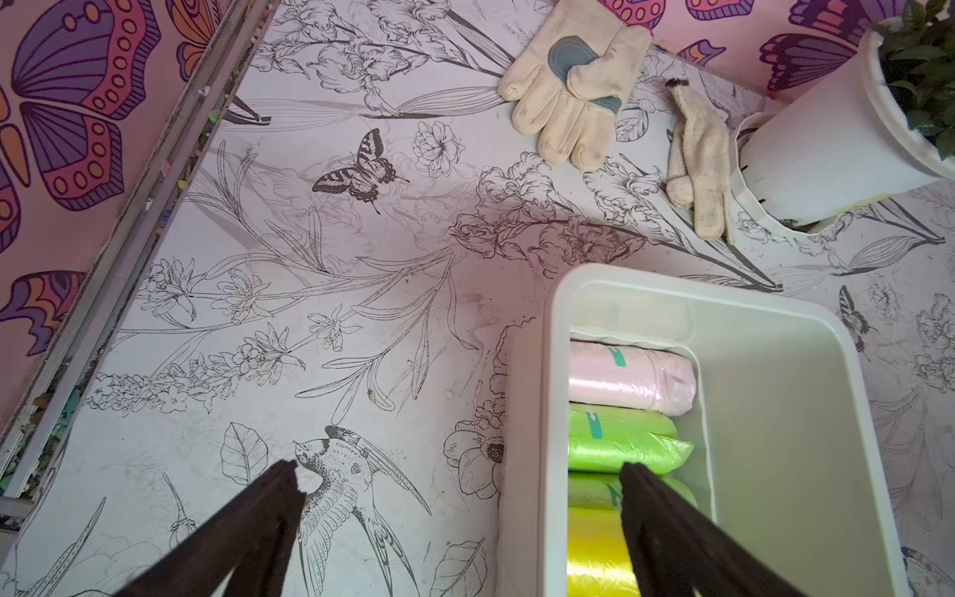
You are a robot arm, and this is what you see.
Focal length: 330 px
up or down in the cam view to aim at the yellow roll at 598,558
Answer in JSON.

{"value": "down"}

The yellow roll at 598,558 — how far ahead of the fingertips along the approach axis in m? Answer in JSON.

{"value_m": 0.056}

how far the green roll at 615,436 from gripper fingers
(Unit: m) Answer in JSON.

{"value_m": 0.224}

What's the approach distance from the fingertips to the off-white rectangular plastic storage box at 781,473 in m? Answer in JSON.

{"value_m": 0.092}

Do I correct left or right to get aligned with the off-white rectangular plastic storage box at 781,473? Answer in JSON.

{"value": "right"}

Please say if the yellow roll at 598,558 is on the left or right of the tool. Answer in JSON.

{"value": "right"}

